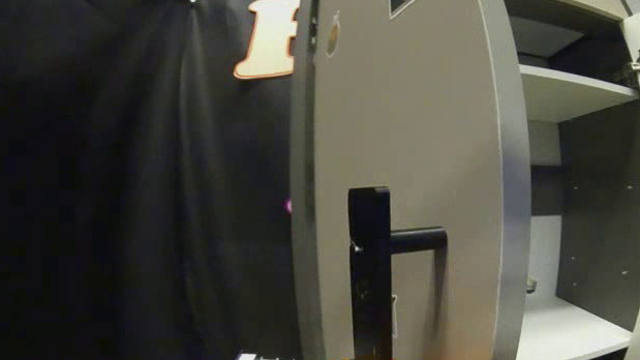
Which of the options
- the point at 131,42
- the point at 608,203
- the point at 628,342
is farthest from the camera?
the point at 131,42

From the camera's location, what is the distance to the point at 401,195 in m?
0.135

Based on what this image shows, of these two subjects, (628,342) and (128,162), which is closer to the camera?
(628,342)

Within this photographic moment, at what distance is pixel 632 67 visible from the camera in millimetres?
244

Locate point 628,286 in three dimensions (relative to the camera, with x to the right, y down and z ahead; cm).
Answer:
(34.6, 12.6, 23.3)

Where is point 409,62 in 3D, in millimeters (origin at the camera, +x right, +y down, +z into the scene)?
(36, -58, 129)

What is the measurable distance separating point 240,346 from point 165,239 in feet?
1.076

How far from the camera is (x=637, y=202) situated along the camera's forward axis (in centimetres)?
23.7

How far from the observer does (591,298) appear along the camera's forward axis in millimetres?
297

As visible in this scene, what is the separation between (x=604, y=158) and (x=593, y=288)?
196 millimetres

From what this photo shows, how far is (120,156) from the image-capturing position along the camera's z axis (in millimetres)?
584

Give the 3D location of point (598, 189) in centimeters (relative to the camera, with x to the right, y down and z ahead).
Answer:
(35.5, 0.2, 31.7)

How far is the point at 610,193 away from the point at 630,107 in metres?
0.129

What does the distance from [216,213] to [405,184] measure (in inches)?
24.80

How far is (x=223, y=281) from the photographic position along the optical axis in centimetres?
68.7

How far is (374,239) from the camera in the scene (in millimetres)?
101

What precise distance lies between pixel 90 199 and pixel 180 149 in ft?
0.826

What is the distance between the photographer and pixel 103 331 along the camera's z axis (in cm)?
46.8

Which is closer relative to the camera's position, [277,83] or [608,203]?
[608,203]

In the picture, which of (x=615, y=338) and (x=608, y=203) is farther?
(x=608, y=203)

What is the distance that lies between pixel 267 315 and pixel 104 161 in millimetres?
507

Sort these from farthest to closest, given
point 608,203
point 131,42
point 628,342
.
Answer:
point 131,42 > point 608,203 > point 628,342

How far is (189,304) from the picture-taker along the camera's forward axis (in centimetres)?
68.5
